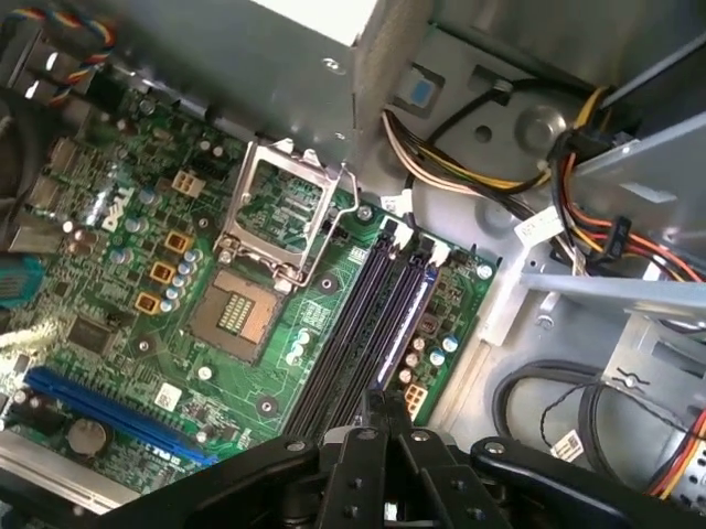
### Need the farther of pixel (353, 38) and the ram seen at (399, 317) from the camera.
The ram seen at (399, 317).

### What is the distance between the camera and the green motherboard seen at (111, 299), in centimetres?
23.6 cm.

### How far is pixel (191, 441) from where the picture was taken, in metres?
0.235 m.

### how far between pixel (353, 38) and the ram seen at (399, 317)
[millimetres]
157 mm.

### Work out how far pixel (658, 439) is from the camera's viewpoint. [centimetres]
24.8 cm.

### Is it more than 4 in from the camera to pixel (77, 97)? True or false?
True.

